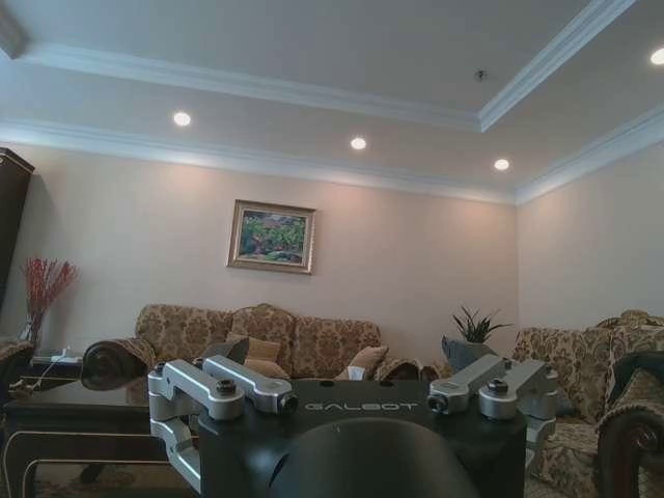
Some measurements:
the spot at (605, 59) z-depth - 242 centimetres
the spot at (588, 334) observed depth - 232 centimetres
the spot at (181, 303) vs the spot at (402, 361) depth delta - 74 centimetres
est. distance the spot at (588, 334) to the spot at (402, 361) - 119 centimetres
